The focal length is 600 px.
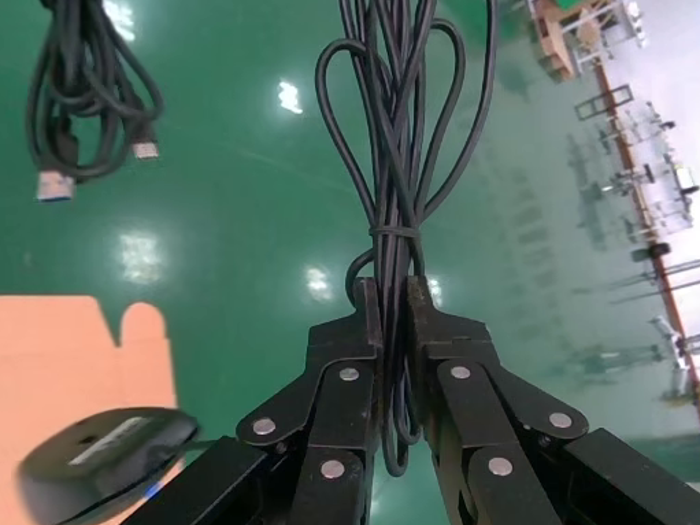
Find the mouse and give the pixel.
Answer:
(108, 468)

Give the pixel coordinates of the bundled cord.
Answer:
[404, 108]

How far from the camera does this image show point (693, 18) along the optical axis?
5119 millimetres

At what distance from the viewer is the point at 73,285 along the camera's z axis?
1.863ft

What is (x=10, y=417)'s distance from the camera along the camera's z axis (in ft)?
1.44

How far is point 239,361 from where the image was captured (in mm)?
673

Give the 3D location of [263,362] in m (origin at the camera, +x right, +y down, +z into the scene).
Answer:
(-0.102, 0.119, 0.705)

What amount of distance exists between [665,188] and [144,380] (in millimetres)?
5708

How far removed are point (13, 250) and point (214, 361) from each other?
0.730 feet

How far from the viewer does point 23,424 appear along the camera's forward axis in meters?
0.44

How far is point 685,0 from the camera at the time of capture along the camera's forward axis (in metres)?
5.14

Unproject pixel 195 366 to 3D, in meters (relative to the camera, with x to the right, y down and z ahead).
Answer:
(-0.163, 0.110, 0.624)

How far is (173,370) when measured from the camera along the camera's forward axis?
0.61 meters

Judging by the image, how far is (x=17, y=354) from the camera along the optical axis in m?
0.45
